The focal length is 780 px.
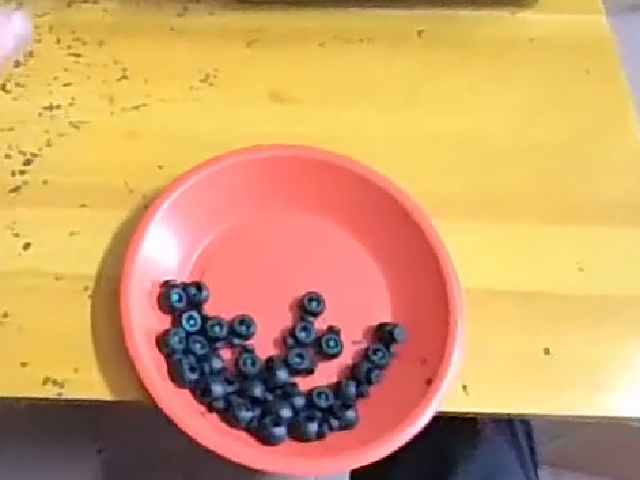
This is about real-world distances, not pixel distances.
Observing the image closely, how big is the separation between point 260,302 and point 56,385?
130 mm

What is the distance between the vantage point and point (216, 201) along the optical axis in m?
0.483

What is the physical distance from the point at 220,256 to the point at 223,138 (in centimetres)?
9.6

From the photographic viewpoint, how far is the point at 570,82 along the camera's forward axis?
0.589 meters

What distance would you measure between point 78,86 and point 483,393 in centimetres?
33.3

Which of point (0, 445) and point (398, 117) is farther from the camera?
point (0, 445)

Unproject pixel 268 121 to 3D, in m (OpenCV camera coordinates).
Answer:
(-0.038, -0.084, 0.546)

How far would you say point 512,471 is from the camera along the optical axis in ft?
1.855

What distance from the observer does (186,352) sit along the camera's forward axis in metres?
0.448

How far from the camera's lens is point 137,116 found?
52.7cm

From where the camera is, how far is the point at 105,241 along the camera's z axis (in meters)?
0.488

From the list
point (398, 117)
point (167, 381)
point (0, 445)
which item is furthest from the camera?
point (0, 445)

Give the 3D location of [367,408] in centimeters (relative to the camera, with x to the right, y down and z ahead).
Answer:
(2.3, 9.1, 45.4)

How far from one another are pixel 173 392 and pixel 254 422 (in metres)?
0.047

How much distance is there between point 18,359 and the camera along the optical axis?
0.447 meters

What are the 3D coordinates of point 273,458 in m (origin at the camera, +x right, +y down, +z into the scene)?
(-0.027, 0.115, 0.432)

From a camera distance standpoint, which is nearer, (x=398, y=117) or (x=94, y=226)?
(x=94, y=226)

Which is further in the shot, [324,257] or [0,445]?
[0,445]

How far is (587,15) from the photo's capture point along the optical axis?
61.1 centimetres

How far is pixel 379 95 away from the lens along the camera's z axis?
1.893 feet

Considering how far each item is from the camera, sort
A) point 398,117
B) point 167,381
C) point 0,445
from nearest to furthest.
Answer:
point 167,381 < point 398,117 < point 0,445

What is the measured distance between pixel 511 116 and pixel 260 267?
0.226m

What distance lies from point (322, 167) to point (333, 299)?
81 millimetres
